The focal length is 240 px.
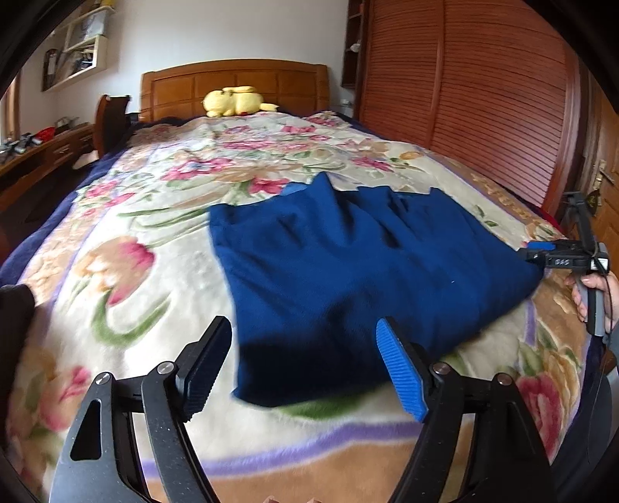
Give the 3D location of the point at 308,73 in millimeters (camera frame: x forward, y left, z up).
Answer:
(1384, -29, 1390)

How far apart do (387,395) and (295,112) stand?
70.50 inches

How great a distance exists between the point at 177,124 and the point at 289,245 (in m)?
1.350

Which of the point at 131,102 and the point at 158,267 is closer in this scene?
the point at 158,267

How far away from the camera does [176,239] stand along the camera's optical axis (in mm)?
286

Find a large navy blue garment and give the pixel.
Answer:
(359,263)

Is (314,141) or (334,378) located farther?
(314,141)

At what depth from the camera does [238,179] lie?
47.3 cm

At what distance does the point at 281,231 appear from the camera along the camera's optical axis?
0.266m

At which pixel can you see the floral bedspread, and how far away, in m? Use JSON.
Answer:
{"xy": [128, 271], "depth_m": 0.230}

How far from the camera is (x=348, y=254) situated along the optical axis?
235 mm

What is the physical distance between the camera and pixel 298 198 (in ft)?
1.106

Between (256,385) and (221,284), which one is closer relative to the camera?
(256,385)

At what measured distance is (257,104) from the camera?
1185 mm

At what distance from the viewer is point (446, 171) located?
23.04 inches

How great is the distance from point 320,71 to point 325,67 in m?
0.060

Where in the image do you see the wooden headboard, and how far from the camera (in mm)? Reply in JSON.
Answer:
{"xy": [229, 74], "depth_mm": 1195}

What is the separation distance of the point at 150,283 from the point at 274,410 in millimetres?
184

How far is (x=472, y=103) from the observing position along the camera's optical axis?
62.1cm

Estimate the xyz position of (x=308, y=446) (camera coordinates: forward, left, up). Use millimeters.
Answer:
(116, -3, -117)
